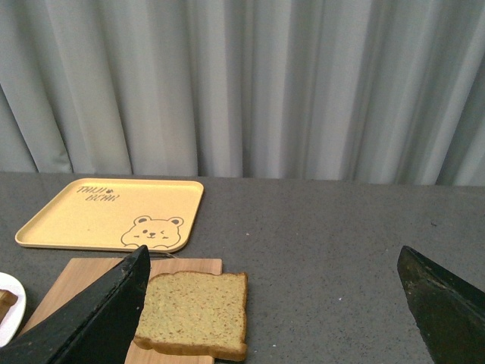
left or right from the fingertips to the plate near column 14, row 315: Left.
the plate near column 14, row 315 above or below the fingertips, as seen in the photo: Below.
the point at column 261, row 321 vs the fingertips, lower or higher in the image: Lower.
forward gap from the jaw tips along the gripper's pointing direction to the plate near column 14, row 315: 17.2 cm.
